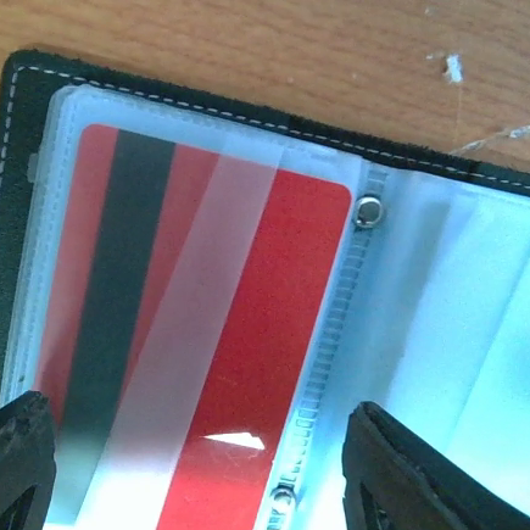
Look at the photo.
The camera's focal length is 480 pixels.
For a student exercise: find the displacement, in the gripper frame, from the fingertips to the wallet. I need it in inches. Round it. Answer: right by 0, then up by 1, then forward by 1
